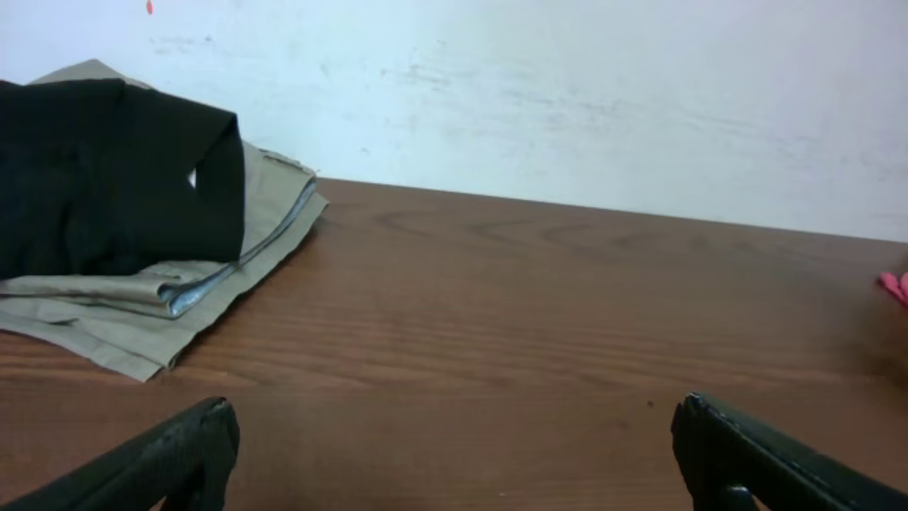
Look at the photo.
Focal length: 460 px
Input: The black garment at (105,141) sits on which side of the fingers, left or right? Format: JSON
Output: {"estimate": "left"}
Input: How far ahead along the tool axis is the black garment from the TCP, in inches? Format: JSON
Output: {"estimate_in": 10.3}
